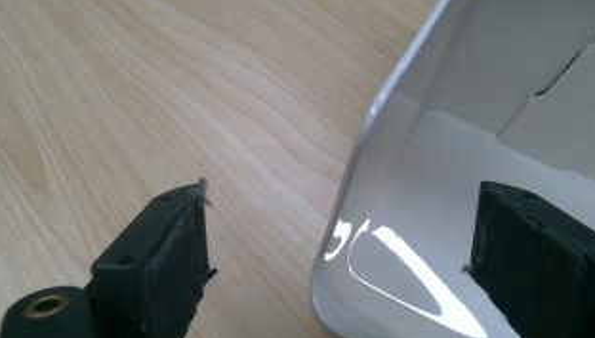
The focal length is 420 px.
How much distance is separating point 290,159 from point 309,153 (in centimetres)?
1.1

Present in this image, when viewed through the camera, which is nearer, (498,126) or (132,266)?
(132,266)

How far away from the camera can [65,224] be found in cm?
18.6

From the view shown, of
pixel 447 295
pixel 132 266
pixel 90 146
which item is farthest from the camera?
pixel 90 146

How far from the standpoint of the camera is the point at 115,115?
0.225 m

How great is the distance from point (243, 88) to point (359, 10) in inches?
4.75

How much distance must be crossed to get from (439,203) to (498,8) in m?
0.095

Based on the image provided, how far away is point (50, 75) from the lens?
0.777ft

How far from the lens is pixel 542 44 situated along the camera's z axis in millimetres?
188

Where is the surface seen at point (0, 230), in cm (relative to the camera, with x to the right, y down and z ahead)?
(-12.9, 2.7, 18.1)

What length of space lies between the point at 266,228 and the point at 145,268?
12.9 centimetres

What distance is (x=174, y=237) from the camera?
3.09 inches

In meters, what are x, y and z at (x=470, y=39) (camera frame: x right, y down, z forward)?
(0.086, -0.064, 0.205)

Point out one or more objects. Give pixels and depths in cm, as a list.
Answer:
- white drawer (512, 142): 22.5 cm

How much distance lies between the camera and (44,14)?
0.267 metres

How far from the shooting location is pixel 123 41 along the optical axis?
0.260m

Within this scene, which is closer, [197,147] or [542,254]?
[542,254]

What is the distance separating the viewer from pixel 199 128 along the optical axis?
0.225 meters
